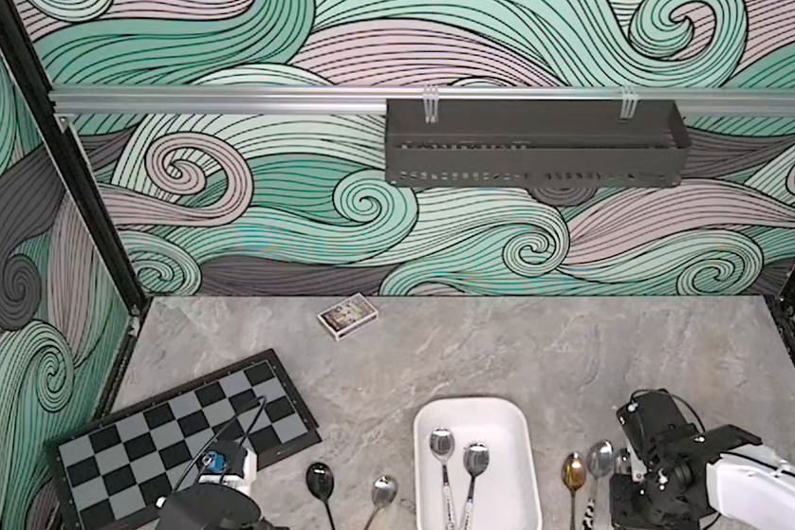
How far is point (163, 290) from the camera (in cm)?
126.9
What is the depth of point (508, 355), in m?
1.161
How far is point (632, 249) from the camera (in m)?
1.210
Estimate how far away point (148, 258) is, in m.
1.212
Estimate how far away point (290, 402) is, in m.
1.046
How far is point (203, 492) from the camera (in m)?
0.518
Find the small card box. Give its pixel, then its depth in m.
(344, 317), 1.191 m
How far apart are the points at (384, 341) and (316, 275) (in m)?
0.182
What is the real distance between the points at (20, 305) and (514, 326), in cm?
75.7
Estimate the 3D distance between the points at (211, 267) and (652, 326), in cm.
78.7
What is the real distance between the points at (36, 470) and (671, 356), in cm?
99.0
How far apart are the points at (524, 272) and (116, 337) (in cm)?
73.6
